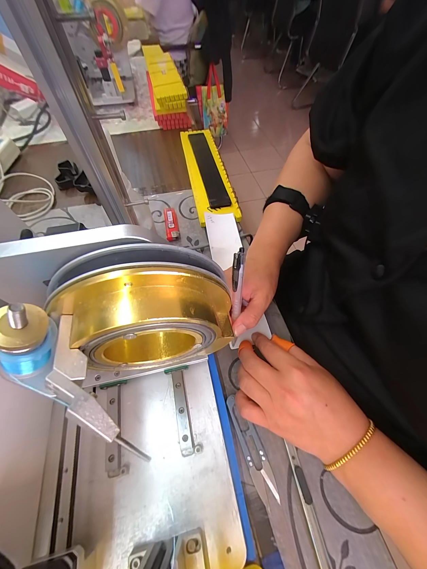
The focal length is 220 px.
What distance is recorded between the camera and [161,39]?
3.973ft

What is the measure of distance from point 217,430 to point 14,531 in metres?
0.174

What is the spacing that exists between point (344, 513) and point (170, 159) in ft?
2.212

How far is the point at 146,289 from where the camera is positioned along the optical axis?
0.388 ft

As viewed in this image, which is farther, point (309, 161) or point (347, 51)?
point (347, 51)

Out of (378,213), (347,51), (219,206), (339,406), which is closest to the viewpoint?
(378,213)

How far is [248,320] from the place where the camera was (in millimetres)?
263

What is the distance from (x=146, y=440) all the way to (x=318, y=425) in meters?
0.174

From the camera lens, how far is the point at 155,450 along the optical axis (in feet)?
0.719

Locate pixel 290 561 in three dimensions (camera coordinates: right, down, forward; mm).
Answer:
(70, 251, 196)

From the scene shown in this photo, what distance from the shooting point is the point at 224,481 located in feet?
0.682

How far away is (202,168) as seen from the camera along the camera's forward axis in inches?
19.08

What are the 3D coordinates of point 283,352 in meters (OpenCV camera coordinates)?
(0.077, 0.076, 0.241)

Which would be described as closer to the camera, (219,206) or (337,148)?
(337,148)

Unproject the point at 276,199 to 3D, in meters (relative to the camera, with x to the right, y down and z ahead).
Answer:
(0.099, -0.135, 0.343)

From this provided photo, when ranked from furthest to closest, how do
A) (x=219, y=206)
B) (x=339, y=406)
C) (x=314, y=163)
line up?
(x=219, y=206) > (x=314, y=163) > (x=339, y=406)

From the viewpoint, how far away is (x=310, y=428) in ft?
0.692

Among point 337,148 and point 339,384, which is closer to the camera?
point 339,384

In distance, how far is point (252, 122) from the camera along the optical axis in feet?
6.978

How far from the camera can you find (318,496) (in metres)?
0.218

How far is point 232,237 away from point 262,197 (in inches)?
49.20

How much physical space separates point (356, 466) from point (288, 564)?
0.106 m

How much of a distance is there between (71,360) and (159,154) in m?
0.569
